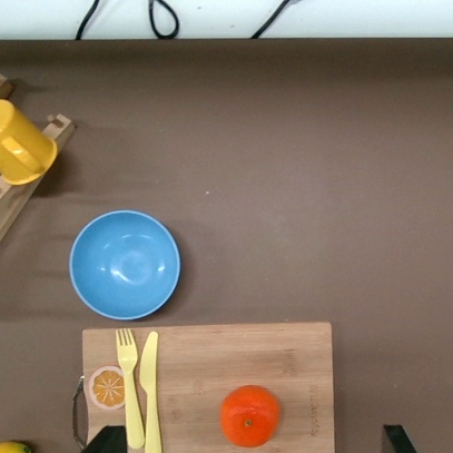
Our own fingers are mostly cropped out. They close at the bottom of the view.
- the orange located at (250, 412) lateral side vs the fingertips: Left
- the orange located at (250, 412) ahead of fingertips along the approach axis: 34.2 centimeters
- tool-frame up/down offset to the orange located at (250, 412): Down: 13.7 centimeters
